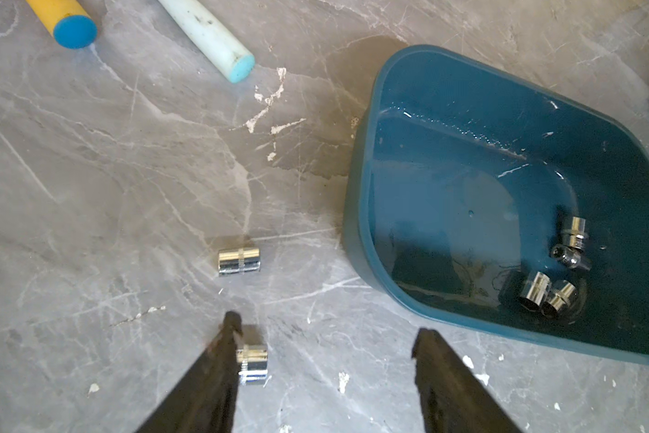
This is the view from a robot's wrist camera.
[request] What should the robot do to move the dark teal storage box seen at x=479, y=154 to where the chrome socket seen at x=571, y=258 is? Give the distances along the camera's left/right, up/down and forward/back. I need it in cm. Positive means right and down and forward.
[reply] (6.6, 8.2, -2.0)
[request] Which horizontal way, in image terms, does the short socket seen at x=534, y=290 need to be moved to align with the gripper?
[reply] left
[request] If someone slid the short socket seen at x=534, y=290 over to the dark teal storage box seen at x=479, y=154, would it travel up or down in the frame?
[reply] up
